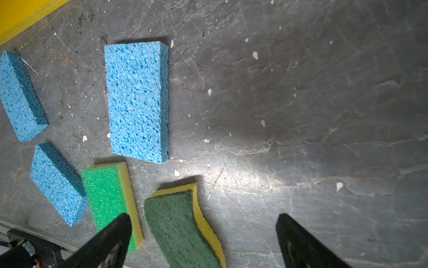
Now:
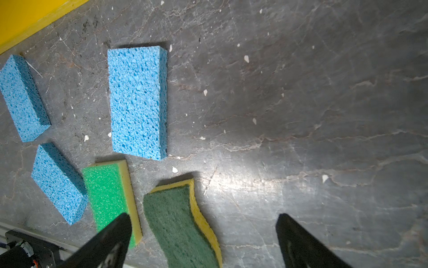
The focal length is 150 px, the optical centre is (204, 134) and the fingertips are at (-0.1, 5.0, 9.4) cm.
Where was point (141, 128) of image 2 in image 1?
[141, 129]
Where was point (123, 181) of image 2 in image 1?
[123, 184]
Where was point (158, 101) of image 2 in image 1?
[159, 101]
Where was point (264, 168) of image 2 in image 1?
[272, 174]
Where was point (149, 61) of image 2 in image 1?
[148, 58]
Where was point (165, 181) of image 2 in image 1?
[167, 184]
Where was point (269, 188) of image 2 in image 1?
[278, 195]
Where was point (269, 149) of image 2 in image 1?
[278, 154]
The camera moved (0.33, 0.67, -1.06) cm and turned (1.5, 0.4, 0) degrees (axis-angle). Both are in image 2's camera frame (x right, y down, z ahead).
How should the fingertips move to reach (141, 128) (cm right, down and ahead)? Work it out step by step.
In image 1: (141, 129)
Lens distortion: small
With the camera's turn undone = (141, 129) rotated by (-1.5, -0.4, 0) degrees = (140, 133)
Disparity in y = 133 - 128 = 5 px, too small to triangulate
Depth ≈ 18.2 cm
Right of the camera = (x - centre x) * depth / focal length = (141 - 204) * 18.2 / 150 = -7.6 cm
Down from the camera = (y - centre y) * depth / focal length = (128 - 134) * 18.2 / 150 = -0.7 cm
From the fingertips = (right, down, depth) - fingertips = (-7.6, -0.7, 18.2) - (-0.1, 5.0, 9.4) = (-7.5, -5.7, 8.8) cm
Between the fingers? no
